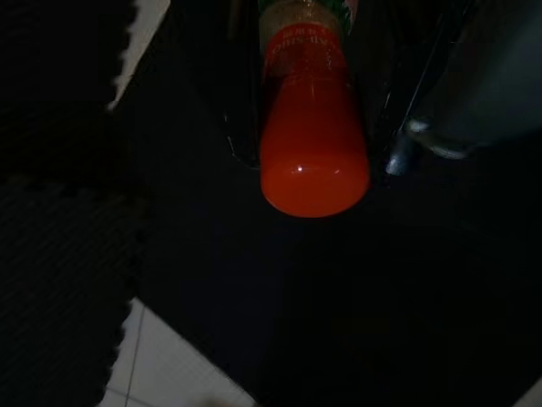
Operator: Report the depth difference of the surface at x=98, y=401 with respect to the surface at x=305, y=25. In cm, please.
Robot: 73.2 cm, approximately.
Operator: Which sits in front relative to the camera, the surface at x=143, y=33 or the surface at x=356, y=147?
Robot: It looks like the surface at x=356, y=147 is nearer.
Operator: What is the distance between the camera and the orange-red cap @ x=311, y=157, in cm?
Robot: Roughly 7.1 cm.
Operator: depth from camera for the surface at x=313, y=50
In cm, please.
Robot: About 8.5 cm.
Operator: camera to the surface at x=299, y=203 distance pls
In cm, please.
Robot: Close to 8.2 cm.
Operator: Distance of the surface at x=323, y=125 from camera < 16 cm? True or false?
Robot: True.
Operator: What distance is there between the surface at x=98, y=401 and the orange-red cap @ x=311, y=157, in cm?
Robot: Somewhere around 97.6 cm.
